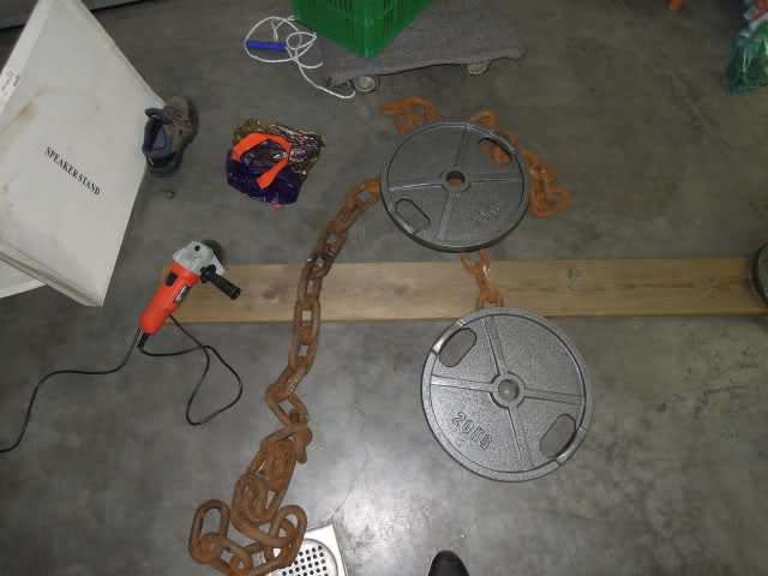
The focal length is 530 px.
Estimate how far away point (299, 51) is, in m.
1.899
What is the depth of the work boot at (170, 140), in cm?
175.0
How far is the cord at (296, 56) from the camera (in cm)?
191.9
